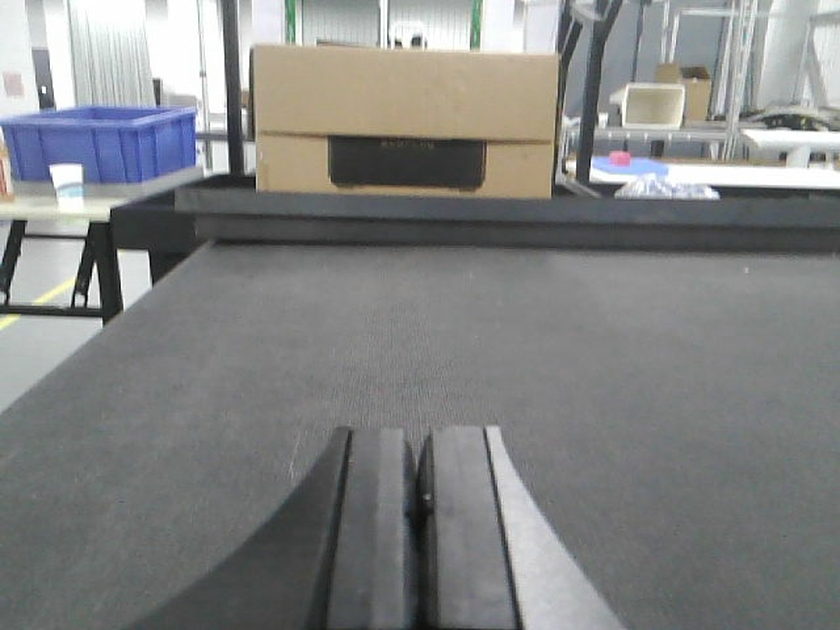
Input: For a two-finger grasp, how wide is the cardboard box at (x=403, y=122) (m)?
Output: Around 0.211 m
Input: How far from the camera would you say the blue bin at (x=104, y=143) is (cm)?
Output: Around 145.1 cm
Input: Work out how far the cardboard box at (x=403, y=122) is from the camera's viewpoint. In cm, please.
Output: Around 95.6 cm
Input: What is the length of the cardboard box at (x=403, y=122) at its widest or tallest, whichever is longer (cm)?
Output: Around 45.2 cm
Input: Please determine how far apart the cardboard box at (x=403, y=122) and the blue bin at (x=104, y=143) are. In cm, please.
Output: Around 83.3 cm
